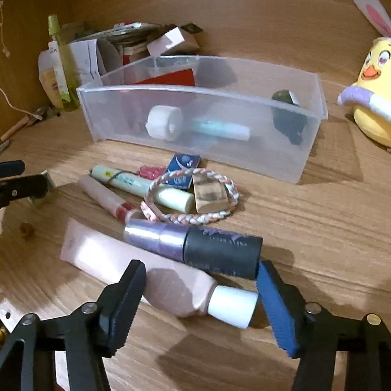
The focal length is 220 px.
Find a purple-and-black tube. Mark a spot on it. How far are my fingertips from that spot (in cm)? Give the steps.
Where the fingertips would meet: at (200, 270), depth ~ 12.9 cm
Purple-and-black tube: at (196, 245), depth ~ 12.2 cm
Ahead = object depth - fingertip depth = 12.2 - 12.9 = -0.7 cm
Right of the fingertips ~ -0.2 cm
Down from the fingertips ~ -1.7 cm
Straight-line distance = sqrt(ahead**2 + right**2 + down**2) = sqrt((-0.7)**2 + (-0.2)**2 + (-1.7)**2) = 1.8 cm
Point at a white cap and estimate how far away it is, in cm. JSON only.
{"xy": [232, 305], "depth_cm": 10.2}
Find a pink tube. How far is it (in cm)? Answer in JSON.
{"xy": [168, 280], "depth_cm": 11.5}
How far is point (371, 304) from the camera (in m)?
0.108
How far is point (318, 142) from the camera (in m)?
0.236
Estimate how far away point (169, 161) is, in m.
0.217
